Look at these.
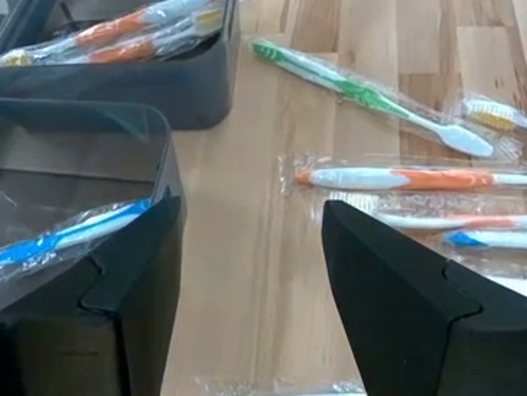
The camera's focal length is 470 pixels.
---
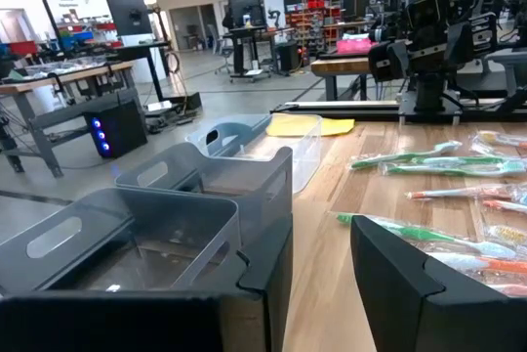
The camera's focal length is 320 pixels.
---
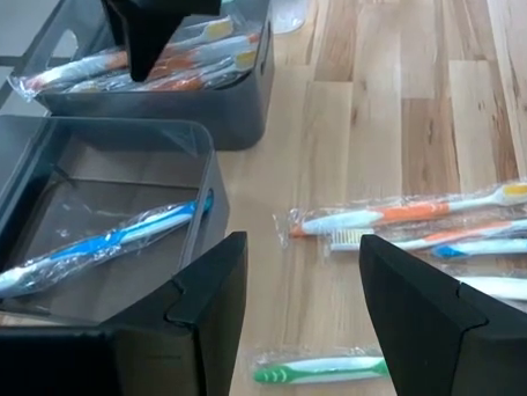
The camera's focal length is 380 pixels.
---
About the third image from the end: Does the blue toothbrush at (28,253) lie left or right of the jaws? Left.
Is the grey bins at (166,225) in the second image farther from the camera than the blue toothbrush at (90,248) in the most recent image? Yes.
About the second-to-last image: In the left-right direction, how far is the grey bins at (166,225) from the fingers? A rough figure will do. 167 mm to the left.
